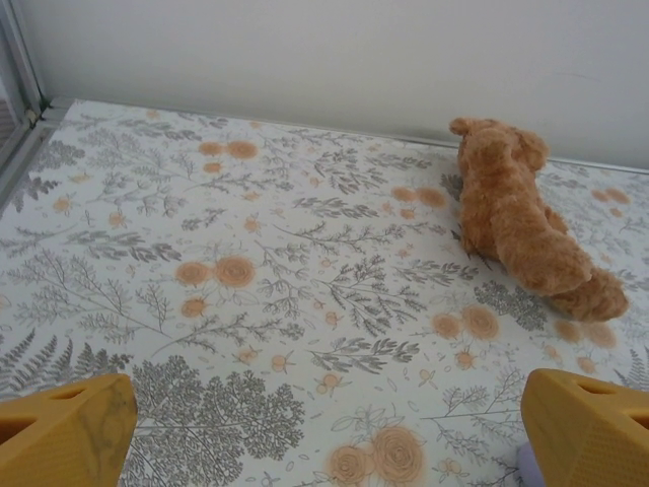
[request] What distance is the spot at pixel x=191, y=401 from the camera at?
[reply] 31.2 cm
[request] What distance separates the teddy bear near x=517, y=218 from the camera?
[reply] 40.9 cm
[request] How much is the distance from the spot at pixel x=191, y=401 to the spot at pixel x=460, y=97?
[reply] 58.8 cm
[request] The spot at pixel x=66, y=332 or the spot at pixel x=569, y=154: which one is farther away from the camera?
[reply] The spot at pixel x=569, y=154
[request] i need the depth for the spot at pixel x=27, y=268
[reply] 35.9 cm
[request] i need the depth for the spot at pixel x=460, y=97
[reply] 64.1 cm
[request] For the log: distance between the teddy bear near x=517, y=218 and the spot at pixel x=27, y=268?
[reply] 47.4 cm
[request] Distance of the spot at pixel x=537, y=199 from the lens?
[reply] 46.5 cm
